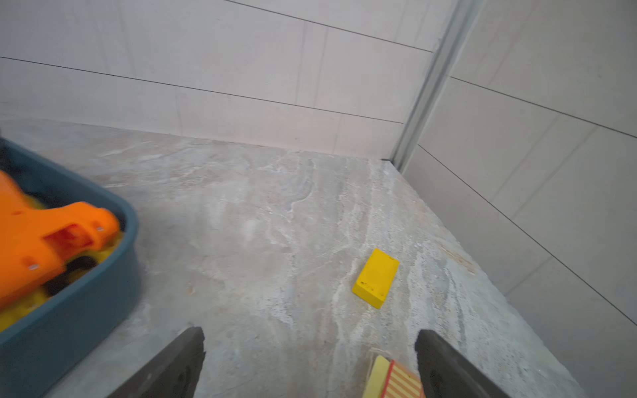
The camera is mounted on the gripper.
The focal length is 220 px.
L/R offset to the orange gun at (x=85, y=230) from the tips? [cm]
From here, 14.0 cm left.

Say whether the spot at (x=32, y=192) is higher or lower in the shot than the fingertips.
In the shot, the spot at (x=32, y=192) appears higher than the fingertips.

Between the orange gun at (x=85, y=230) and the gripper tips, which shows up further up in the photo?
The orange gun at (x=85, y=230) is further up in the photo.

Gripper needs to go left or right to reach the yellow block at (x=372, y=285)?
I'm going with right.

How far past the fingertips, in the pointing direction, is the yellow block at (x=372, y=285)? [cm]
Roughly 10.6 cm ahead of the tips.

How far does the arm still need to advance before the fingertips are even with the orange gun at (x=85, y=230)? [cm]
5.5 cm more.

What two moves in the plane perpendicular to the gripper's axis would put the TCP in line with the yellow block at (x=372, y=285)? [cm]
It's 6.2 cm right and 7.4 cm down.

